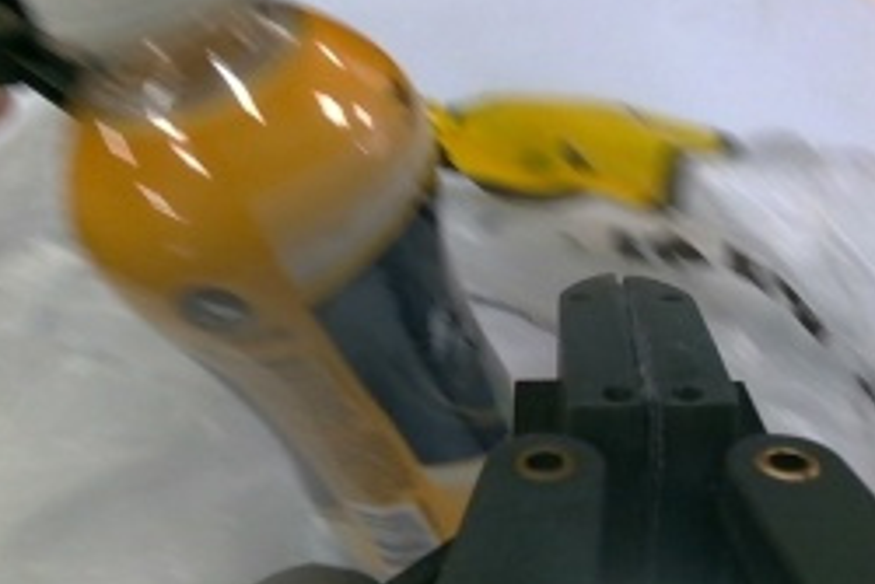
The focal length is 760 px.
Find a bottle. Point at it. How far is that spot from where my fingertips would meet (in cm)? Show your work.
Where the fingertips would meet: pixel (612, 337), depth ≈ 11.2 cm
Bottle: pixel (250, 169), depth ≈ 10.4 cm
Forward = object depth - fingertip depth = 10.4 - 11.2 = -0.8 cm
Right of the fingertips ≈ -5.0 cm
Down from the fingertips ≈ -2.4 cm
Distance = sqrt(forward^2 + right^2 + down^2) = sqrt((-0.8)^2 + (-5.0)^2 + (-2.4)^2) = 5.6 cm
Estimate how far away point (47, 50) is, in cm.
19.2
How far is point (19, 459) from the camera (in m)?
0.246
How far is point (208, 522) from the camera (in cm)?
22.0
